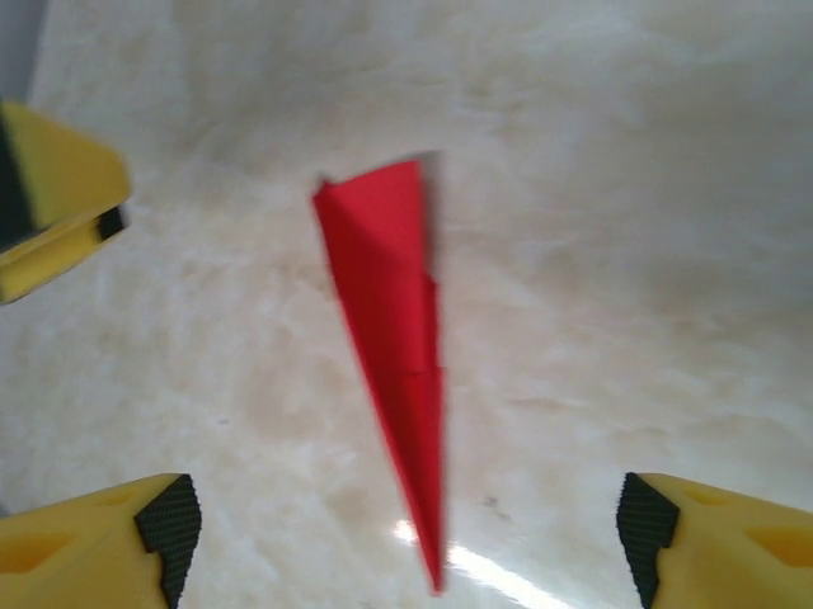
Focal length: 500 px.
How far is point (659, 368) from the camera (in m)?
0.18
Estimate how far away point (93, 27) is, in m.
0.47
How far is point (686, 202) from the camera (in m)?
0.18
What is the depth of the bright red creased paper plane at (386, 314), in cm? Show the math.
Actual span ≈ 18.4 cm
Opposite edges: (365, 174), (425, 564)
Span in the image = √((425 - 365)² + (564 - 174)²) = 395 px
Depth = focal length × actual span / span in the image = 500 × 18.4 / 395 = 23.3 cm
